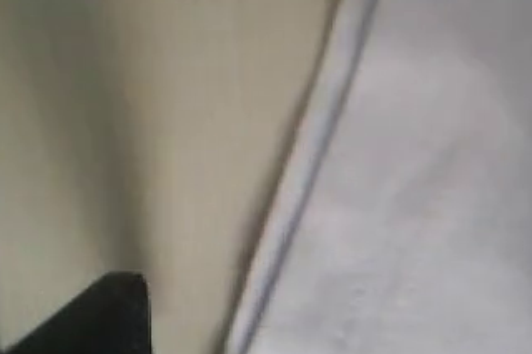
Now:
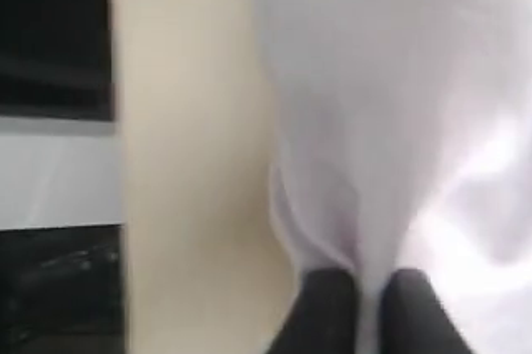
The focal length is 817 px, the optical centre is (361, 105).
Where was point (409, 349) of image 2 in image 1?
on the gripper
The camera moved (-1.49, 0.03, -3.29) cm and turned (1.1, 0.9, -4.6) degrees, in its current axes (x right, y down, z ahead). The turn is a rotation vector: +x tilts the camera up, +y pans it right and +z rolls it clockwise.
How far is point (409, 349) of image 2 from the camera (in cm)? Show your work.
Same point in image 1: it moves with the camera, so can't triangulate
Depth by eye ≈ 9.2 cm
